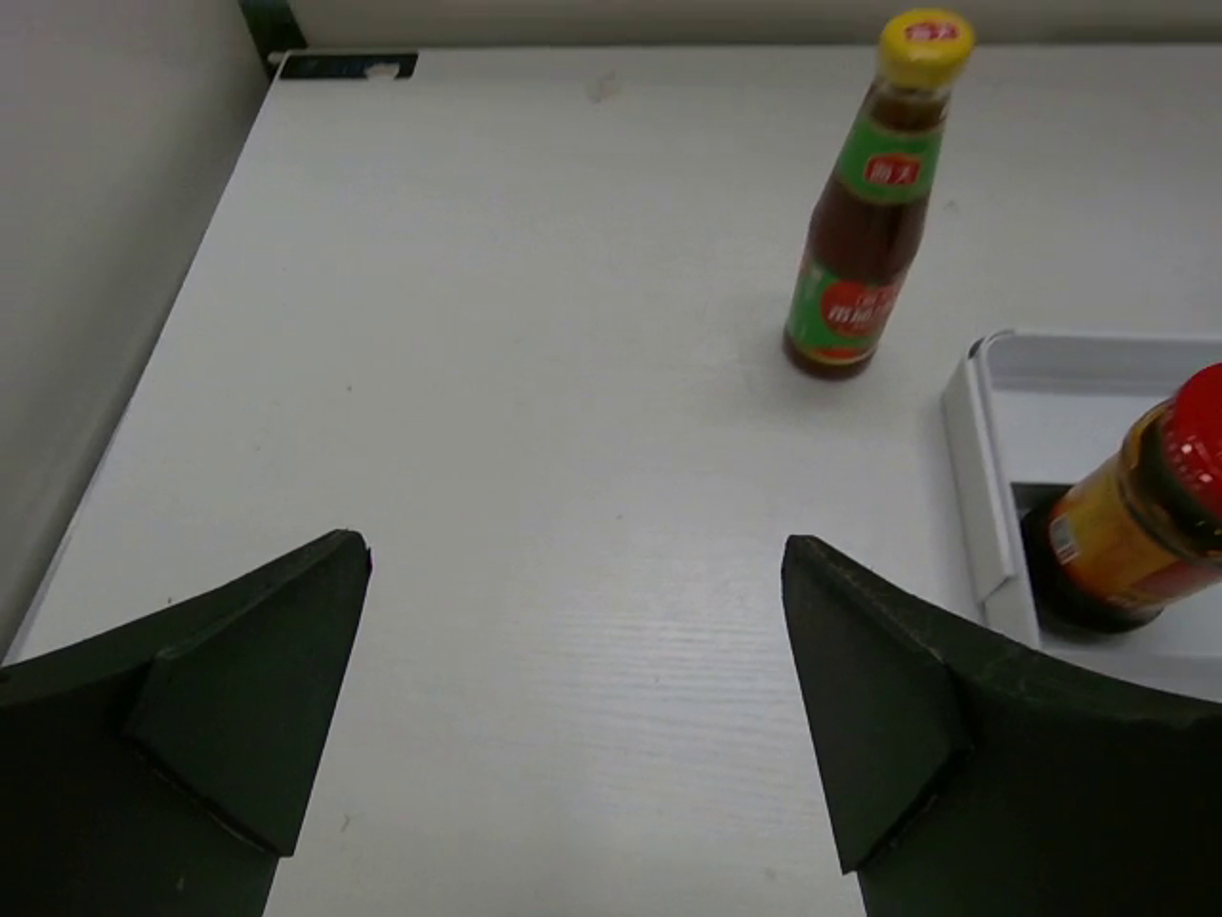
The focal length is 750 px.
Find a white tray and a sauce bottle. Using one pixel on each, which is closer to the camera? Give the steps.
White tray: at (1037, 405), depth ≈ 40.1 cm
Sauce bottle: at (867, 220), depth ≈ 32.8 cm
Depths: 32.8 < 40.1
Answer: sauce bottle
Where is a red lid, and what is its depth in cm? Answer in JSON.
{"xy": [1194, 419], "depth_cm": 24.3}
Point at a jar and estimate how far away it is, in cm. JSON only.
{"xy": [1127, 543], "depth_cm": 27.8}
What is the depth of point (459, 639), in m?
0.370
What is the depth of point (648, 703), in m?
0.350
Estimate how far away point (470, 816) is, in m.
0.332
